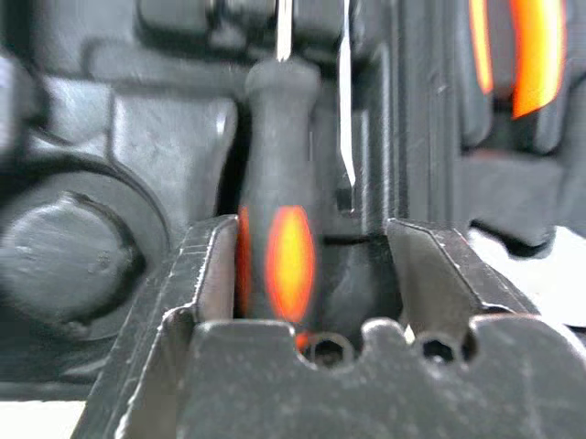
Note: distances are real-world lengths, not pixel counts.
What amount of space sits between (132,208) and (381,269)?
0.080 metres

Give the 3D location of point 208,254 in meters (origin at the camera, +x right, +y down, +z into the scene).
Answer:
(-0.017, 0.008, 0.075)

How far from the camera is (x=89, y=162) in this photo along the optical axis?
0.316 feet

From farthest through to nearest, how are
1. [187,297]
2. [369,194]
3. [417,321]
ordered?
[369,194]
[417,321]
[187,297]

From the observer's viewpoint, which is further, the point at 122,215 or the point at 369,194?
the point at 369,194

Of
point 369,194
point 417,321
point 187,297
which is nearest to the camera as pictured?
point 187,297

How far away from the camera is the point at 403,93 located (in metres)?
0.123

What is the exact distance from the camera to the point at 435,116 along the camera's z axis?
0.126 metres

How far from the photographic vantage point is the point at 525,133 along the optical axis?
0.455 ft

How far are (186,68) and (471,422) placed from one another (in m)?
0.114

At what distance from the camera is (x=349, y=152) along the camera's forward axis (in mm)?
121

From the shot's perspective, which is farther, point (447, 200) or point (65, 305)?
point (447, 200)

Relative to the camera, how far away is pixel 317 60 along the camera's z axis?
11.9 centimetres

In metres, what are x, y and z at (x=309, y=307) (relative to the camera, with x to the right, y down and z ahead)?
(0.005, 0.025, 0.099)

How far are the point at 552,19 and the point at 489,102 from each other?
41mm

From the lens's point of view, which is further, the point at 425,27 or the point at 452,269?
the point at 425,27

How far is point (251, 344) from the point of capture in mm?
55

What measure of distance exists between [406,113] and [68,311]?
11.8 cm

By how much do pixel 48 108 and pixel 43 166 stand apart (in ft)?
0.056

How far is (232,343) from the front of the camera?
5.5 cm

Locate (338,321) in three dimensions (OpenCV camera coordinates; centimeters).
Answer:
(1.6, 3.3, 11.5)

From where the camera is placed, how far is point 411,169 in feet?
0.393

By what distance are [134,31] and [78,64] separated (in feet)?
0.063
